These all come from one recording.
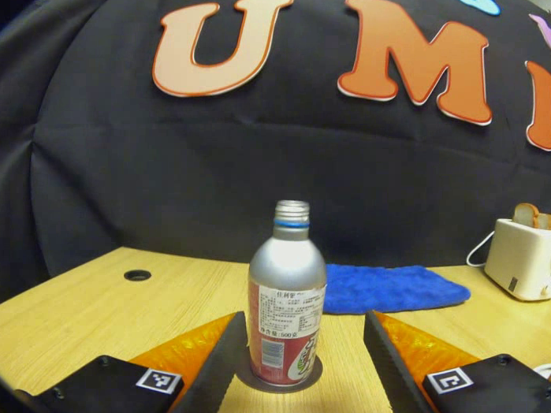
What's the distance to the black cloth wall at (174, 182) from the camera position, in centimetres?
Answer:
44.9
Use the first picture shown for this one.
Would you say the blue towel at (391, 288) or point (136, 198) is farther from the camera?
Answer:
point (136, 198)
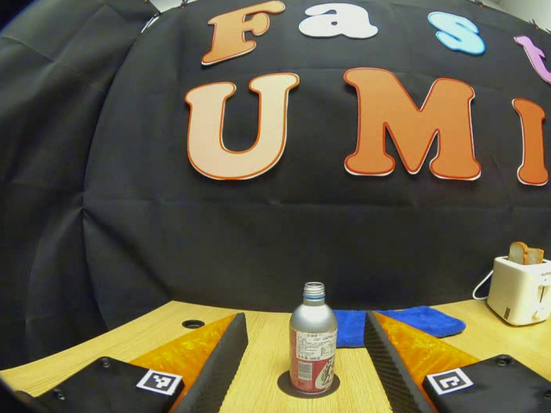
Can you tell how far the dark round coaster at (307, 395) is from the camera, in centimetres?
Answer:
23.5
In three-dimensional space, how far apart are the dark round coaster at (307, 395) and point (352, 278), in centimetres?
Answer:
34.8
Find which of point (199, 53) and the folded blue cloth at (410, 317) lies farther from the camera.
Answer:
point (199, 53)
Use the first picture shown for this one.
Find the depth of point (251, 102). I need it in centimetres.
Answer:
41.0
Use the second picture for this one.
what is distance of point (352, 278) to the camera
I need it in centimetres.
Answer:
54.0
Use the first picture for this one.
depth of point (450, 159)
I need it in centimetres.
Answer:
41.8
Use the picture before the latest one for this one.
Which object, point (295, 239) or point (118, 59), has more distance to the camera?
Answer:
point (118, 59)
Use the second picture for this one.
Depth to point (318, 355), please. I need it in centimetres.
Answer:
23.9
